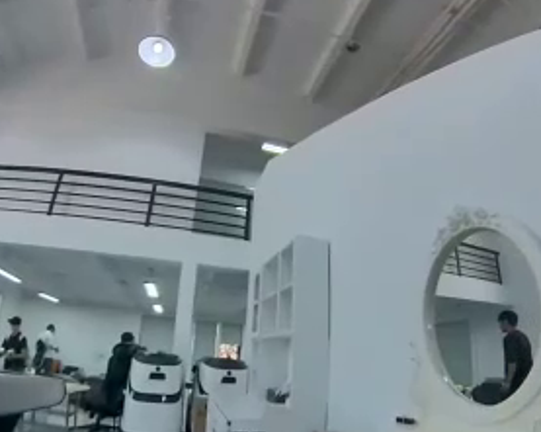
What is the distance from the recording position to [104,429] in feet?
8.186

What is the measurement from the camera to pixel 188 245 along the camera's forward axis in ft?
13.405

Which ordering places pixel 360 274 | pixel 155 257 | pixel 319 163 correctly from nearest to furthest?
pixel 360 274
pixel 319 163
pixel 155 257

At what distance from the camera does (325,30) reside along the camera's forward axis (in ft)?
15.981

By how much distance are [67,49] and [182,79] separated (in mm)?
2236

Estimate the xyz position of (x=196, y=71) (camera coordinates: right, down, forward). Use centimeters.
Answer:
(-138.6, -285.2, 556.1)

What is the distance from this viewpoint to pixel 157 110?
16.638 ft

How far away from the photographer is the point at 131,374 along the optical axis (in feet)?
8.119

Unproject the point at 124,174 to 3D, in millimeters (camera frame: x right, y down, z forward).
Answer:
(-2269, -710, 4371)

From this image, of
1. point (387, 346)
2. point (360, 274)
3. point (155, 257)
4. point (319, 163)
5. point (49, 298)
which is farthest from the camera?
point (49, 298)

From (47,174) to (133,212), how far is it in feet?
5.151

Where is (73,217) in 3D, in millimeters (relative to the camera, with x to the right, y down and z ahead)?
(-2811, -77, 3751)

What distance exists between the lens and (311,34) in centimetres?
494.5

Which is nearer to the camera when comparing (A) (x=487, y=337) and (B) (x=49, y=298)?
(A) (x=487, y=337)

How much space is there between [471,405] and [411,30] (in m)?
5.656

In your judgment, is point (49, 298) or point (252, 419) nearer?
point (252, 419)

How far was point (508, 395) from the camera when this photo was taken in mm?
625

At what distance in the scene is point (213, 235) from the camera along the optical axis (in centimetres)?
427.8

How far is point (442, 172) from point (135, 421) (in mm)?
3055

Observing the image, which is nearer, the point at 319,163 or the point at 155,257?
the point at 319,163

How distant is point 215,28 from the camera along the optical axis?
15.928 feet

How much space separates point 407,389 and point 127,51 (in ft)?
20.308

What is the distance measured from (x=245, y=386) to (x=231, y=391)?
0.524 feet
